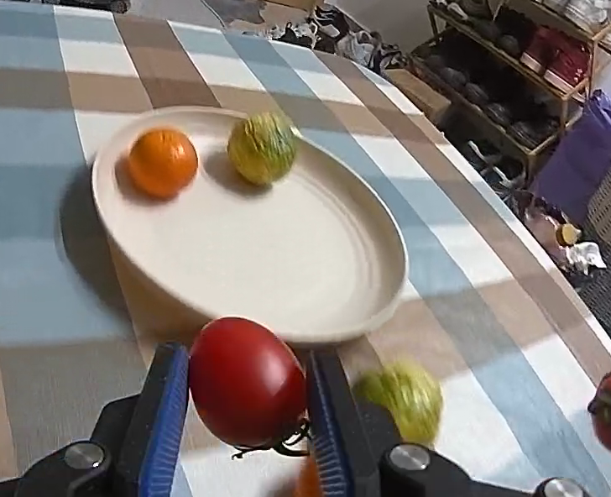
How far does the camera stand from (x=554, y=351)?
0.372 metres

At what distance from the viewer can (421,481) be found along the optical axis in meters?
0.080

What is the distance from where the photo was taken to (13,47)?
36.5 centimetres

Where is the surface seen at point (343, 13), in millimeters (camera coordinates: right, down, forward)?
(199, -1093, 2245)

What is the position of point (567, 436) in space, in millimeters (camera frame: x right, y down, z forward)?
(183, 130, 306)

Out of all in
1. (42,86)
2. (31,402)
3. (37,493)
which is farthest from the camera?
(42,86)

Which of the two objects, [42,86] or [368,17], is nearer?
[42,86]

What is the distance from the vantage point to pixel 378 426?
10.1 centimetres

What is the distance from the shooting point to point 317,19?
2.206m

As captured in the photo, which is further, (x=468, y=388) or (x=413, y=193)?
(x=413, y=193)

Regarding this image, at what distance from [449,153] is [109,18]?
15.87 inches

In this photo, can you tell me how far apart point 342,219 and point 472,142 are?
4.819 ft

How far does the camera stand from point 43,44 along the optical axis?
0.385 meters

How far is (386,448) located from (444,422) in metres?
0.201

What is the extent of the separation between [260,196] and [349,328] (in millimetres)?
129

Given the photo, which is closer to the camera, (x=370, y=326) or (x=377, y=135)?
(x=370, y=326)

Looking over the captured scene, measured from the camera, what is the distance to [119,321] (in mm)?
233

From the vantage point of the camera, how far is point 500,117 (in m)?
1.580

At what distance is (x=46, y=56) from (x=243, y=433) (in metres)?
0.386

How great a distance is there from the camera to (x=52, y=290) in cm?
22.6

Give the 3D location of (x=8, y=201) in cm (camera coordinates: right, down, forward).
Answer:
(-16.3, -2.5, 25.0)

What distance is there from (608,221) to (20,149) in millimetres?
1165

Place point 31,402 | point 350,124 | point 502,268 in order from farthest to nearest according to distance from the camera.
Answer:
point 350,124, point 502,268, point 31,402
